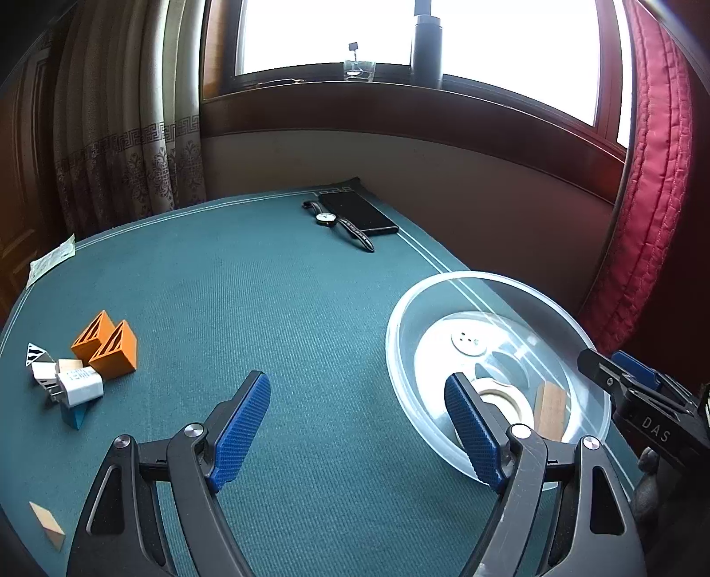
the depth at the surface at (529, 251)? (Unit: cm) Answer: 51.9 cm
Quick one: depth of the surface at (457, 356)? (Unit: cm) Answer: 22.8 cm
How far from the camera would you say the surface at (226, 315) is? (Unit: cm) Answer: 24.5 cm
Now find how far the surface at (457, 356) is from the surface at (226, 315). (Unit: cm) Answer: 22.1 cm
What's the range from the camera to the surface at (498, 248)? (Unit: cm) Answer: 54.3 cm
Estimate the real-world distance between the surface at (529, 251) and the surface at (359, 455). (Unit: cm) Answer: 57.3 cm
